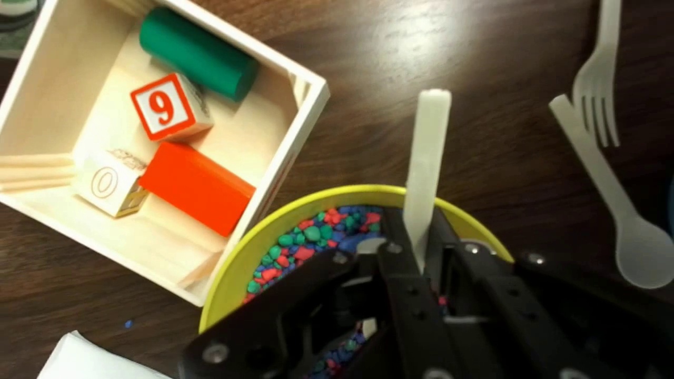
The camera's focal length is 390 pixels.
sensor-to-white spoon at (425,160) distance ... 14.5 cm
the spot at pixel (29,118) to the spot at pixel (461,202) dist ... 25.1 cm
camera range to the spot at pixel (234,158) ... 24.8 cm
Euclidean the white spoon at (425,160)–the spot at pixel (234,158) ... 14.3 cm
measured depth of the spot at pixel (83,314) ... 26.8 cm
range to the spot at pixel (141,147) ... 24.8 cm
